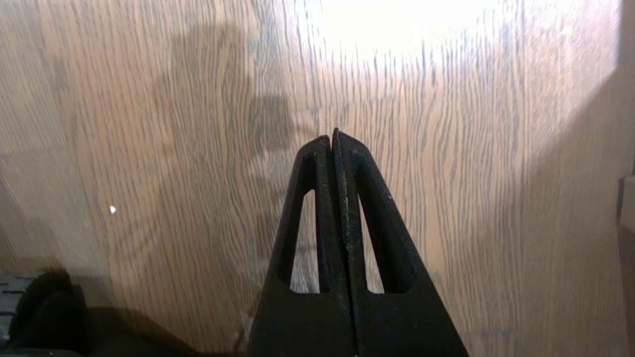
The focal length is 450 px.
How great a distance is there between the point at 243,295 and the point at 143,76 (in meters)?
0.286

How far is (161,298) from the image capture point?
559 millimetres

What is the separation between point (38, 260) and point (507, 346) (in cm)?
60.2

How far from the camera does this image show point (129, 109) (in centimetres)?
48.4

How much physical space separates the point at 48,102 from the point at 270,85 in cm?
24.5

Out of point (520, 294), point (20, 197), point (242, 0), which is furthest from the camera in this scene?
point (520, 294)

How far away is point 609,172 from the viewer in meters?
0.531

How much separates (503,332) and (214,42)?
501 millimetres

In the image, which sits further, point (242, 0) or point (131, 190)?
point (131, 190)

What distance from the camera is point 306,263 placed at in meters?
0.549

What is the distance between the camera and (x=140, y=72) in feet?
1.550

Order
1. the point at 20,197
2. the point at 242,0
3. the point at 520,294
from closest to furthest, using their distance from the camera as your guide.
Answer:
the point at 242,0 < the point at 20,197 < the point at 520,294

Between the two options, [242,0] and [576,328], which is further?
[576,328]

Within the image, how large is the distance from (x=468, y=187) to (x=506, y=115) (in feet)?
0.297

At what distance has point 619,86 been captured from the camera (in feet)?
1.640

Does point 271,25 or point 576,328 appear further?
point 576,328

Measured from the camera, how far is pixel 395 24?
471 millimetres

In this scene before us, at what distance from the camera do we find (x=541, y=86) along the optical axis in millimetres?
501

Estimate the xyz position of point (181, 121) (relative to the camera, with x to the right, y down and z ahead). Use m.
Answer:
(-0.152, -0.064, 0.490)

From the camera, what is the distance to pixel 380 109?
1.632 ft

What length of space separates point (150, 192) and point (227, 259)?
12.1 cm

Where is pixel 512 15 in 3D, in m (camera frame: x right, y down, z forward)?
(0.201, -0.171, 0.475)

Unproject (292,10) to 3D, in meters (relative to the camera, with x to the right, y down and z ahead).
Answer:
(-0.028, -0.173, 0.461)
